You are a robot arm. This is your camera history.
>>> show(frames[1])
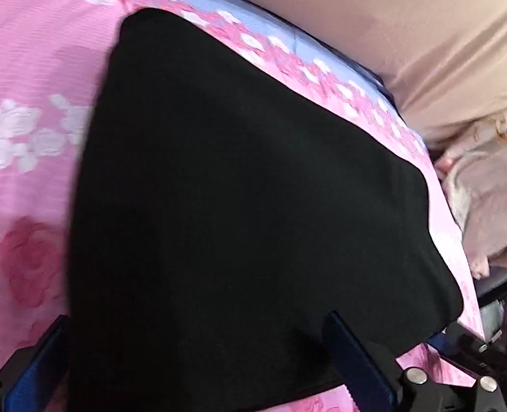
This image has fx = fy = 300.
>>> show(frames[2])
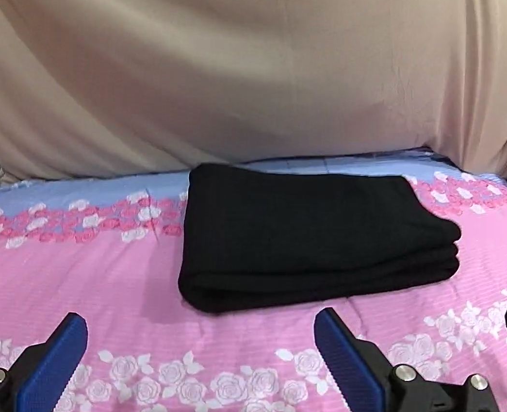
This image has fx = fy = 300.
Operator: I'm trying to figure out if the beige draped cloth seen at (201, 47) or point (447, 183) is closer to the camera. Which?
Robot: The beige draped cloth seen at (201, 47).
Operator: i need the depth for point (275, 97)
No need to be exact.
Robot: 43 cm.
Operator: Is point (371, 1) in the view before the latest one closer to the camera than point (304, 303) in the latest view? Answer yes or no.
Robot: No.
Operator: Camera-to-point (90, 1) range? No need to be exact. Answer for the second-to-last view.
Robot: 23 cm.
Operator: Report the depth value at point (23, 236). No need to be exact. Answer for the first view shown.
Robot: 10 cm.
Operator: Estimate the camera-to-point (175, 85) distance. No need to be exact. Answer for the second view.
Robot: 40 cm.
